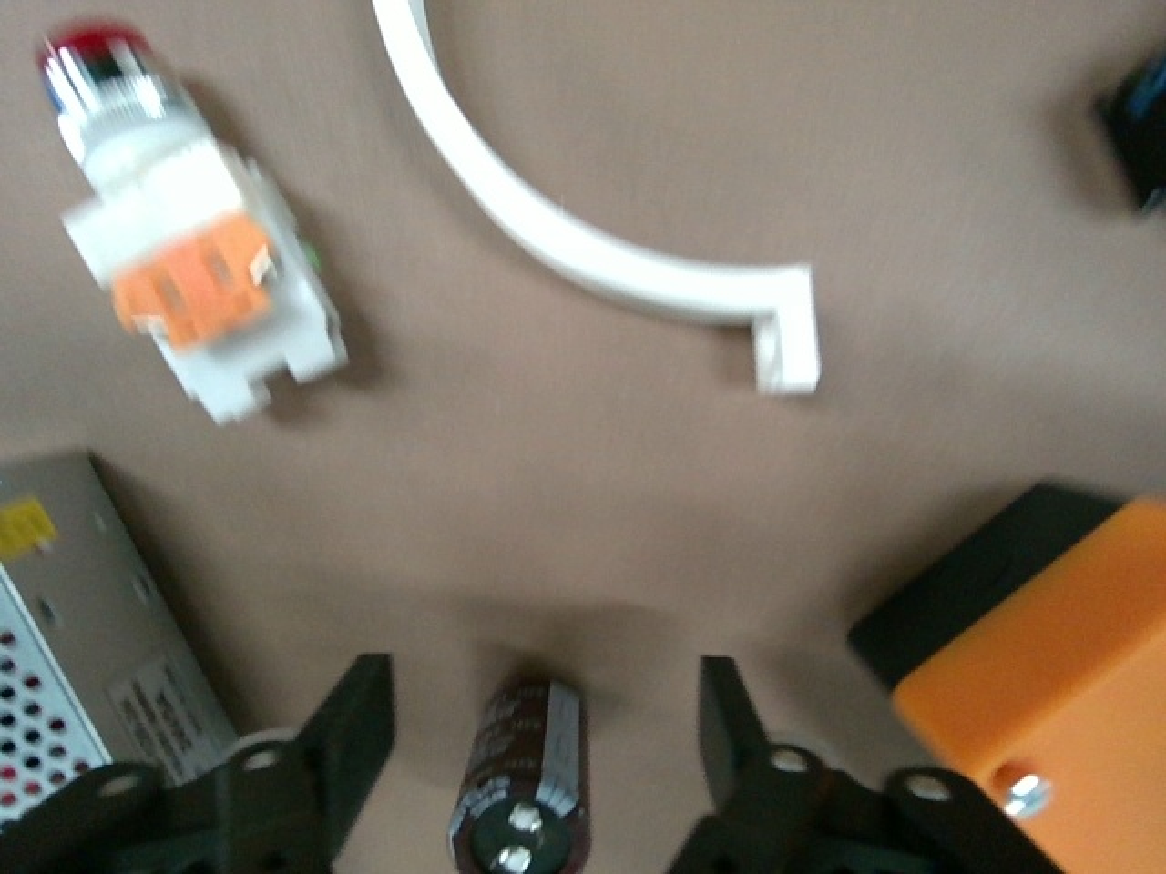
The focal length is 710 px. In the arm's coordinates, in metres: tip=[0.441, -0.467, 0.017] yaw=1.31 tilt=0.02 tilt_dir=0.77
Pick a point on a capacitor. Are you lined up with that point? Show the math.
Capacitor: pixel (520, 820)
Where the gripper would land: (544, 711)
Error right in the picture: about -0.003 m
Error up in the picture: about -0.010 m
Picture right, in the arm's axes = (cos(yaw), sin(yaw)) = (cos(1.31), sin(1.31)) = (0.258, 0.966)
Picture up, in the arm's axes = (-sin(yaw), cos(yaw)) = (-0.966, 0.258)
Move = error right * picture right + error up * picture up = -0.003 * (0.258, 0.966) + (-0.010) * (-0.966, 0.258) = (0.009, -0.005) m
Target = tip + move = (0.441, -0.467) + (0.009, -0.005) = (0.450, -0.472) m
Length of the move = sqrt(0.009^2 + (-0.005)^2) = 0.010 m
Lined up (within 0.02 m)? 0.010 < 0.02, so yes
